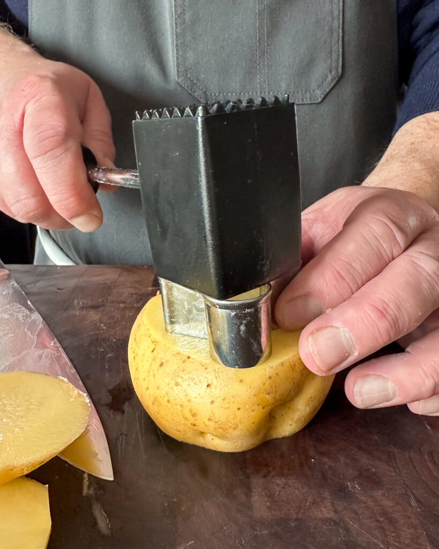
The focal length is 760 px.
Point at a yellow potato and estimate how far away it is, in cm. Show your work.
Pixel: (221, 388)
Opposite edges: (130, 363), (316, 411)
Apparent size = sqrt((316 - 130)^2 + (411 - 363)^2) = 192 px
Real size ≈ 6.5 cm
Depth = focal length * real size / apparent size = 760 * 6.5 / 192 = 25.7 cm
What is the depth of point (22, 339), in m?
0.323
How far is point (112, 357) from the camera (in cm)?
32.2
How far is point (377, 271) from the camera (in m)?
0.264
